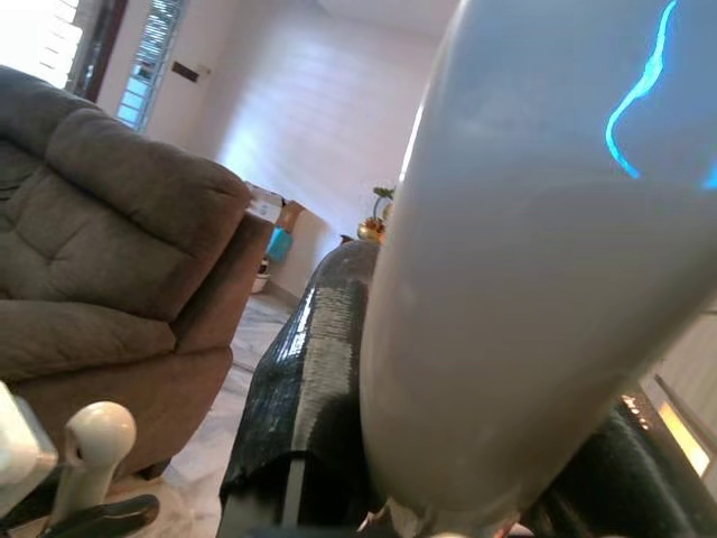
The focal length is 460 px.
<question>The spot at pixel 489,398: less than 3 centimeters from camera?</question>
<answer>no</answer>
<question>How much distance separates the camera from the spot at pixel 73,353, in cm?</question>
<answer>~86.0 centimeters</answer>
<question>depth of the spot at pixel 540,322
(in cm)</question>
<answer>~6.2 centimeters</answer>
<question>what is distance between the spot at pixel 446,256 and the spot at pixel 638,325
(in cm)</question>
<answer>~2.7 centimeters</answer>
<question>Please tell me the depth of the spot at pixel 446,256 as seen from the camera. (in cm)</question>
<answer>~6.5 centimeters</answer>
